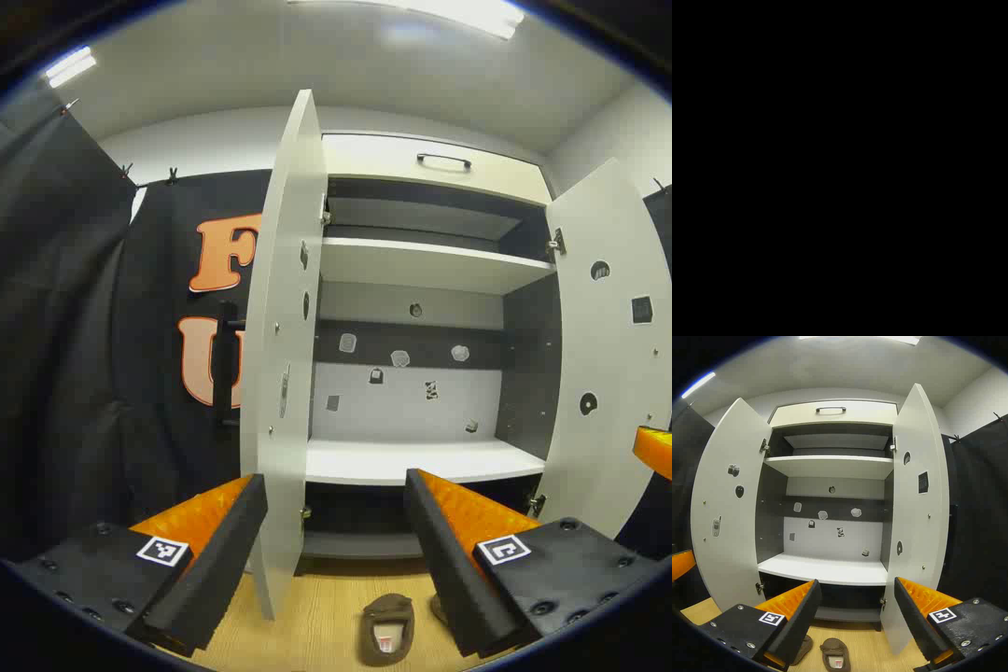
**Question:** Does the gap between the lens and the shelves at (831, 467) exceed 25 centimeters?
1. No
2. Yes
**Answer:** 2. Yes

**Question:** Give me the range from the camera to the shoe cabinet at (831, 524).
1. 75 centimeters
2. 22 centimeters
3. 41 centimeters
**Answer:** 1. 75 centimeters

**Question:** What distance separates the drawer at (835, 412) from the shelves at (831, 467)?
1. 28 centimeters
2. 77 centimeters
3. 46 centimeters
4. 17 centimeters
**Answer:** 1. 28 centimeters

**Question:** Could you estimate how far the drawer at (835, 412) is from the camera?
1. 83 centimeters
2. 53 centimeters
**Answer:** 2. 53 centimeters

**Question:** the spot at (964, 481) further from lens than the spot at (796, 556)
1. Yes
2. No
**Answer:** 1. Yes

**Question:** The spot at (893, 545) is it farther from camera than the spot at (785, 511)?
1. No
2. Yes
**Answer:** 1. No

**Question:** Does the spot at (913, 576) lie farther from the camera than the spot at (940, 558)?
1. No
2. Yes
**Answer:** 2. Yes

